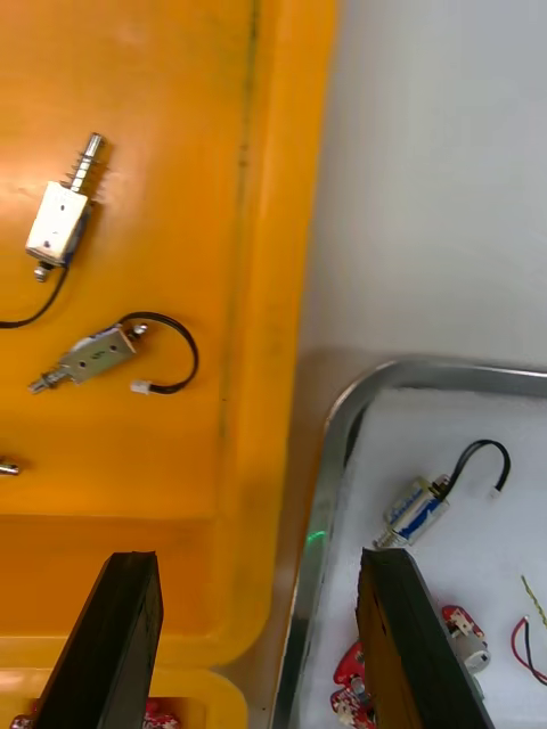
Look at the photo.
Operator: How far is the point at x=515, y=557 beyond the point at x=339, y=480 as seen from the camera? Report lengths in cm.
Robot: 5 cm
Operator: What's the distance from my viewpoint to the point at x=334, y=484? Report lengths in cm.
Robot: 20 cm
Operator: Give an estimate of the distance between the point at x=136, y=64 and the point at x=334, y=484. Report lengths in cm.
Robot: 19 cm
